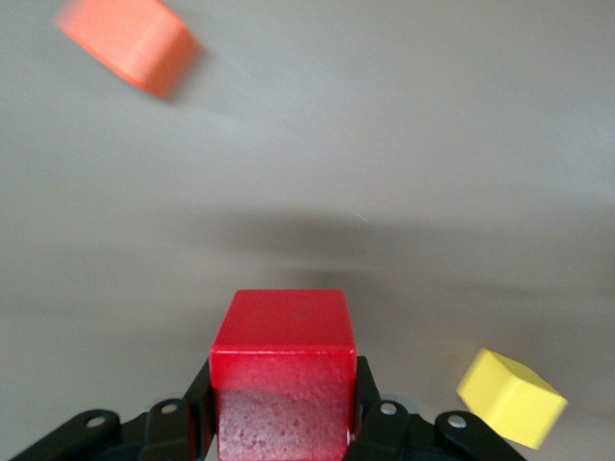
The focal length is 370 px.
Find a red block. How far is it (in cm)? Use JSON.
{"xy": [282, 357], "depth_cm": 13.0}
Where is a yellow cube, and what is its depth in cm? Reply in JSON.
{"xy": [501, 389], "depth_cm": 28.6}
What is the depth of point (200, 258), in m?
0.30
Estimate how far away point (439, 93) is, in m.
0.28
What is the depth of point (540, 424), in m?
0.28
